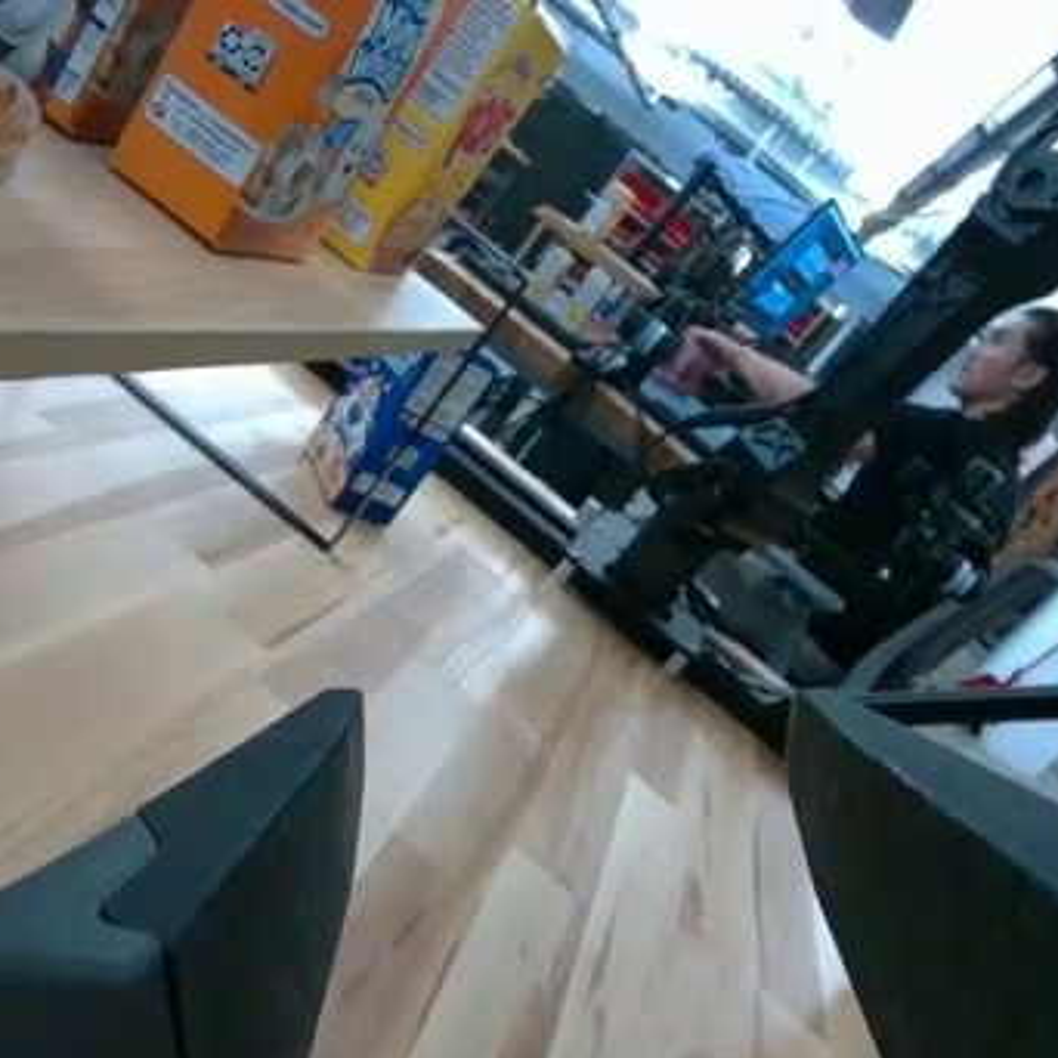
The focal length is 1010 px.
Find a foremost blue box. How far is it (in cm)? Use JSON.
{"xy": [378, 443], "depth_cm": 58.5}
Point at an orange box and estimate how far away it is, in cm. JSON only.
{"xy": [109, 51], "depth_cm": 28.4}
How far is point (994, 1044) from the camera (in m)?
0.071
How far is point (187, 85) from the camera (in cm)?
28.2
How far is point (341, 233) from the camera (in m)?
0.404
